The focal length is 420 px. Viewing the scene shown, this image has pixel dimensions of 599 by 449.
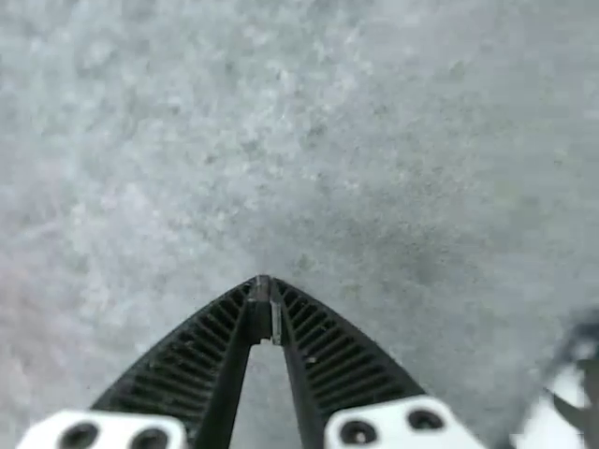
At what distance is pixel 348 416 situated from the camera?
0.075 meters

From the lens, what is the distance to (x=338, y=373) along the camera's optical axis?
0.090 m

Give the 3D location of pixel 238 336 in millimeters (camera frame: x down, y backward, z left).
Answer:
(28, -106, 15)

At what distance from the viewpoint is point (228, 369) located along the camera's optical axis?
3.84 inches

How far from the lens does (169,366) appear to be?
9.2 centimetres

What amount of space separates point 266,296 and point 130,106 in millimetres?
76

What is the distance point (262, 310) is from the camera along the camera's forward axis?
0.389 ft

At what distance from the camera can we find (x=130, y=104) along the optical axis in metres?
0.137

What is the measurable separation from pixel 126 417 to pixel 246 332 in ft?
0.142

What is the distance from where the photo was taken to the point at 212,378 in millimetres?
90

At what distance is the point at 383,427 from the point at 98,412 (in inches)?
2.00

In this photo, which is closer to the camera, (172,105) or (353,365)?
(353,365)

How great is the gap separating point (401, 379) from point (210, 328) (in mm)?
48

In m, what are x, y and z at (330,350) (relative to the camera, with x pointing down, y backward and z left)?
(0.028, -0.096, -0.007)

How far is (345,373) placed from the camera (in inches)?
3.53

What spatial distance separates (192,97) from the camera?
138 mm

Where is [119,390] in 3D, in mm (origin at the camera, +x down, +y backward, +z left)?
(33, -85, 36)
